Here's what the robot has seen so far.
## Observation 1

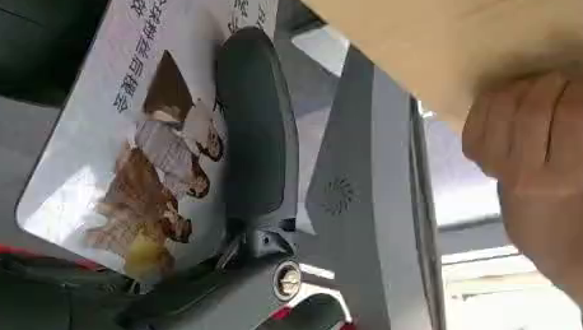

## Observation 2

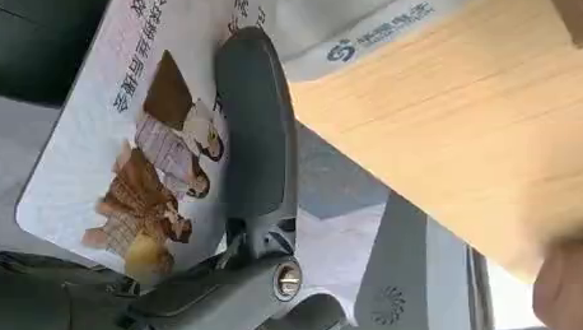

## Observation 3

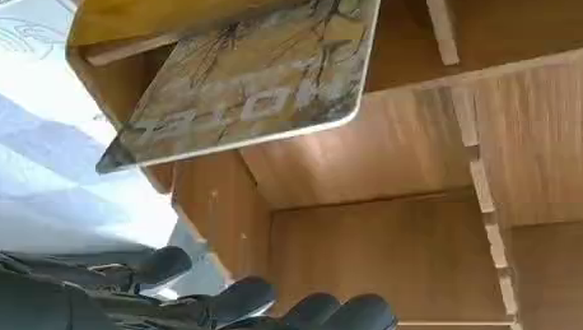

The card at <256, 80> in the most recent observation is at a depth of 4.4 inches.
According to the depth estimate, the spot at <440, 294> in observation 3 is 8.3 inches from the camera.
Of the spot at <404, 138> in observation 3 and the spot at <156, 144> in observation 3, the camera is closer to the spot at <156, 144> in observation 3.
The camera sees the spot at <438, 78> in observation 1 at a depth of 15.7 inches.
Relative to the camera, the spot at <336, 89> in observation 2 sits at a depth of 9.6 inches.
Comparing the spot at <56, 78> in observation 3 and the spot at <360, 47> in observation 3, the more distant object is the spot at <56, 78> in observation 3.
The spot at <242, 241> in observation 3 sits 9.0 inches from the camera.
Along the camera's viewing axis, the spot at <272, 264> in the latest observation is 9.7 inches out.
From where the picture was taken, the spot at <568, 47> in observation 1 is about 14.4 inches away.
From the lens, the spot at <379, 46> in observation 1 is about 14.2 inches away.
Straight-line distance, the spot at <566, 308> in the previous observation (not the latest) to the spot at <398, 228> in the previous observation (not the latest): 39.4 inches.
